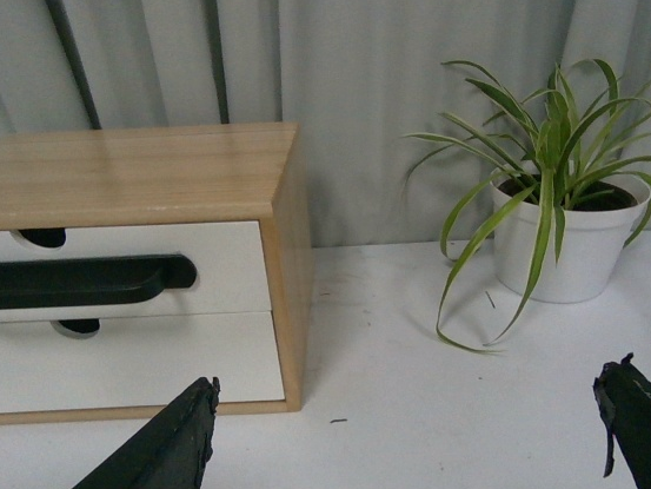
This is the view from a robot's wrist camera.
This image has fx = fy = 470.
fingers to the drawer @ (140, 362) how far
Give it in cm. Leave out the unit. 35.6
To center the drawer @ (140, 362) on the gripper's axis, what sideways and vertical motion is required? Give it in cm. left by 18.7 / down by 19.5
